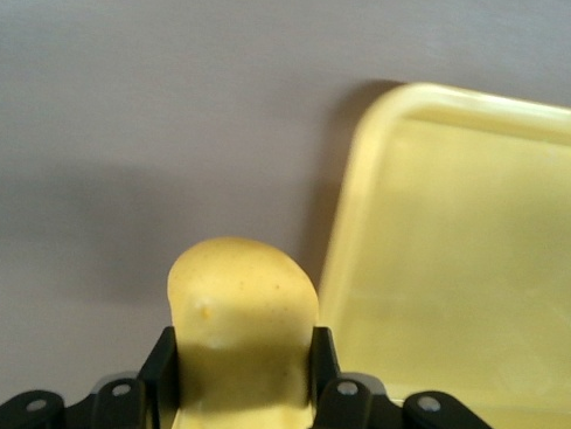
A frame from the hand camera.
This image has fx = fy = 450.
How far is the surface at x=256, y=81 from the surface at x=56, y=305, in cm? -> 19.8 centimeters
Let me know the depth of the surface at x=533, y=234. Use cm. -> 31.3 centimeters
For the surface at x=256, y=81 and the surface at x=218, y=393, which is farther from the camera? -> The surface at x=256, y=81
